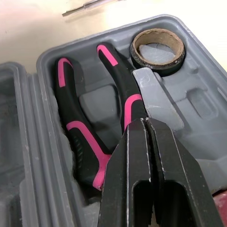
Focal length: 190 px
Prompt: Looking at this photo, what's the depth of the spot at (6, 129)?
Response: About 12.8 centimeters

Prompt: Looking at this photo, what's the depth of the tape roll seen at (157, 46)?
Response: About 14.5 centimeters

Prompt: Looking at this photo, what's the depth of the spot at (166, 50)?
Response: About 14.1 centimeters

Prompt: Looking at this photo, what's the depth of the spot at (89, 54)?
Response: About 15.0 centimeters

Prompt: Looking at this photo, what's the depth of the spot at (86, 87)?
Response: About 14.1 centimeters

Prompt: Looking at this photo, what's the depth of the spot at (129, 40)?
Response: About 14.8 centimeters

